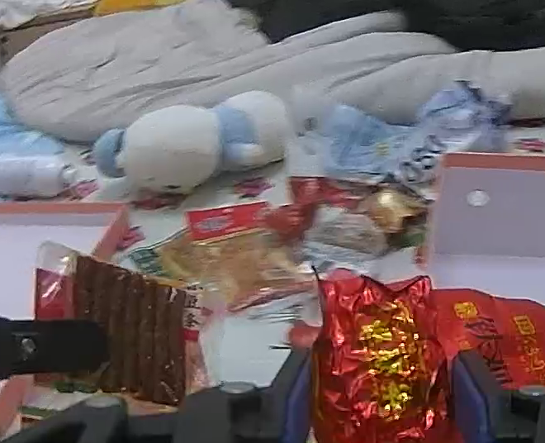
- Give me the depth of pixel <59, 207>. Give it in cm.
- Around 75.9 cm.
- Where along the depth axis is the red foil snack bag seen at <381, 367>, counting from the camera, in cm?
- About 13.4 cm from the camera.
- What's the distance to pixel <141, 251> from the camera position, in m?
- I'd estimate 0.670 m.
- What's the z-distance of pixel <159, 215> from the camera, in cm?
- About 75.7 cm from the camera.
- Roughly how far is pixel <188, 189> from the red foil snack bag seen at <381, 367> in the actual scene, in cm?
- 66.6 cm or so.
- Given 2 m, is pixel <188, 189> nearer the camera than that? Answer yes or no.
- yes
